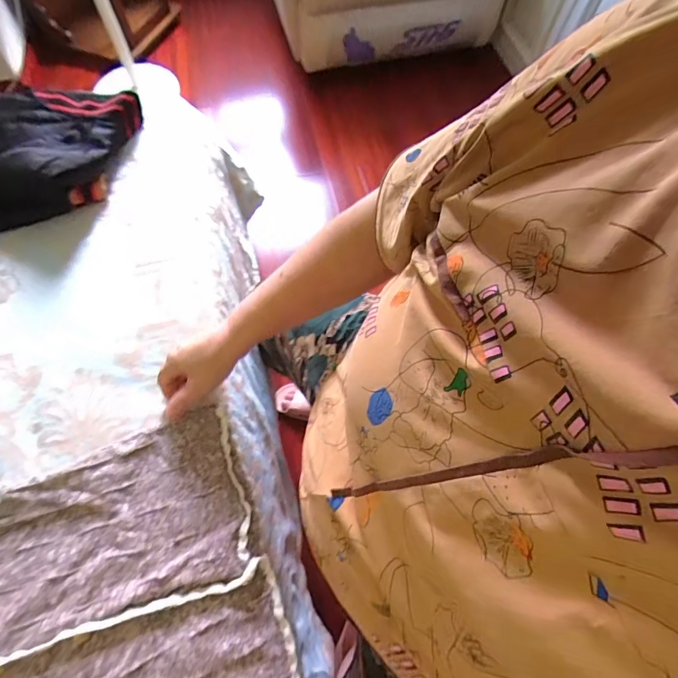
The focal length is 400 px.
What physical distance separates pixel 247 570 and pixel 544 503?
362 mm

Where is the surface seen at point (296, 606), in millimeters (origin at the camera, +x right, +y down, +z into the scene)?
(-66, 407, 599)

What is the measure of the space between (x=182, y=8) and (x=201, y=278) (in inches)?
76.83

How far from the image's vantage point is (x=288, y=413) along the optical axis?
3.623ft

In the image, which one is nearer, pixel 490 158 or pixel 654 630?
pixel 654 630

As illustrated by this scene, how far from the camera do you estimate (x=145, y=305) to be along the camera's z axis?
56.6cm

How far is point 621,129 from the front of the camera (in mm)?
179

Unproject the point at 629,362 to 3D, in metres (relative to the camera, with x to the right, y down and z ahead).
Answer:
(0.111, 0.009, 0.159)

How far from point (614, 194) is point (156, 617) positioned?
0.529 m

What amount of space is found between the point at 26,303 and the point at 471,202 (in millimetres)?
618

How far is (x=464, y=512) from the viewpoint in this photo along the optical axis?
0.712 ft

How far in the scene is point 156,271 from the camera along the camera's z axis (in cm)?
59.3

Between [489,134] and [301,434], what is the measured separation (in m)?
0.960

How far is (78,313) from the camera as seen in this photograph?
0.561 meters

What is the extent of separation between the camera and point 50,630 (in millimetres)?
393

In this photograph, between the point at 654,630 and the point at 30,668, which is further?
the point at 30,668

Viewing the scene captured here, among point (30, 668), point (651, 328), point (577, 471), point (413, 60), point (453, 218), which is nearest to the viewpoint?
point (651, 328)

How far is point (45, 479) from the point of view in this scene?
438mm

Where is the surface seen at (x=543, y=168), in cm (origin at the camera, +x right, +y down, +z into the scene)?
(9.9, -8.2, 20.1)

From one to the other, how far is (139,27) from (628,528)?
2636 mm

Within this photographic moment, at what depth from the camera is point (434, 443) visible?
0.234m

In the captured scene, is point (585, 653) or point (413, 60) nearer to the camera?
point (585, 653)

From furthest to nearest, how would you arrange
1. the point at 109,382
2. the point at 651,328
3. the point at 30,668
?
the point at 109,382, the point at 30,668, the point at 651,328
